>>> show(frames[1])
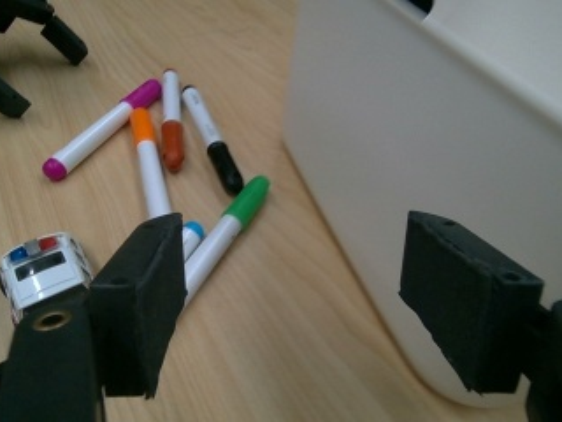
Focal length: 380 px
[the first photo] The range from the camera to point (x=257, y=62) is 41.1 cm.
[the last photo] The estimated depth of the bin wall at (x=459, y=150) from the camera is 13.8 cm.
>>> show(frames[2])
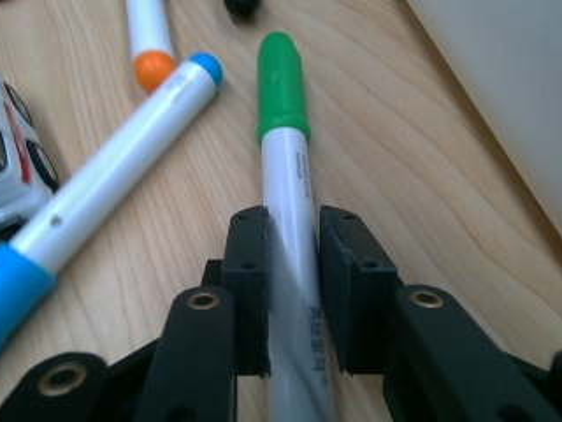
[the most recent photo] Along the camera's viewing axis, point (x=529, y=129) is 11.4 cm out.
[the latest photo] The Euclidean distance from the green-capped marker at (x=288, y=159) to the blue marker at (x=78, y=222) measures 6.0 cm.
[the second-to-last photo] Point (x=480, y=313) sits 7.3 cm from the camera.
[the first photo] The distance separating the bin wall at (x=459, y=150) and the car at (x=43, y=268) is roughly 18.3 cm.
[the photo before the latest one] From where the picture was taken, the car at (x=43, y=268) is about 17.0 cm away.
